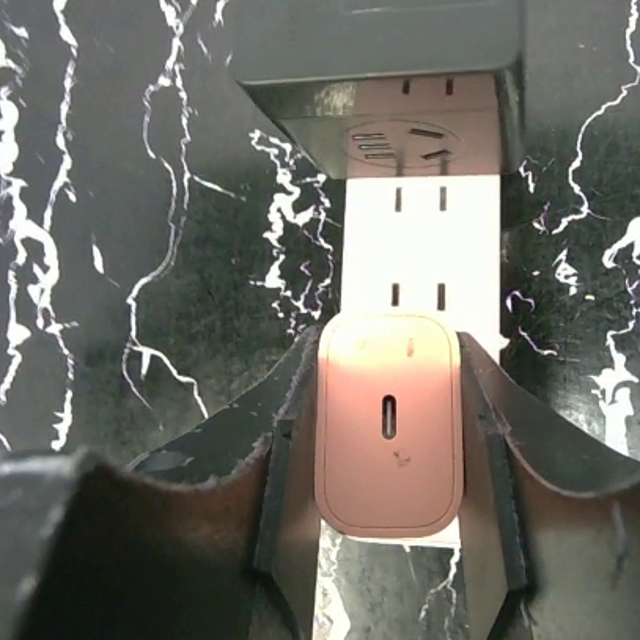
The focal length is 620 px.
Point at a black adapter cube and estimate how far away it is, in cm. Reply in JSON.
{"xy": [378, 38], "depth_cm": 12.0}
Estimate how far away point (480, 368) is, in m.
0.118
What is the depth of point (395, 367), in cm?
11.9
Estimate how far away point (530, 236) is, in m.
0.196
